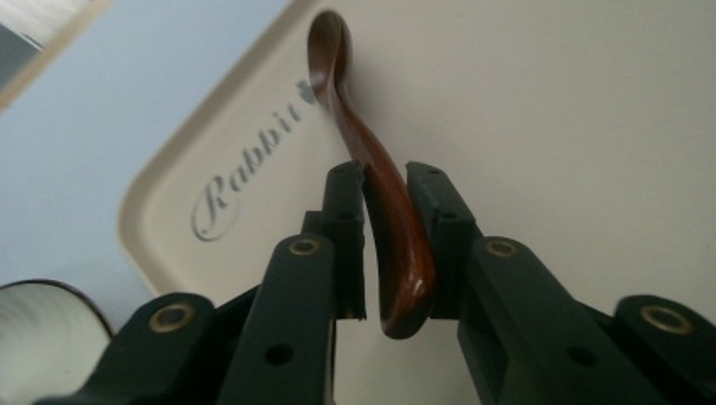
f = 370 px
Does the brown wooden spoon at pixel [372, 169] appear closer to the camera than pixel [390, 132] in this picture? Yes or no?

Yes.

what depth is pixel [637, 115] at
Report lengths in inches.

5.6 inches.

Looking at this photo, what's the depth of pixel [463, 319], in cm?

8.3 centimeters.

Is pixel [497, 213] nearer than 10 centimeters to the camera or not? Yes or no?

No.

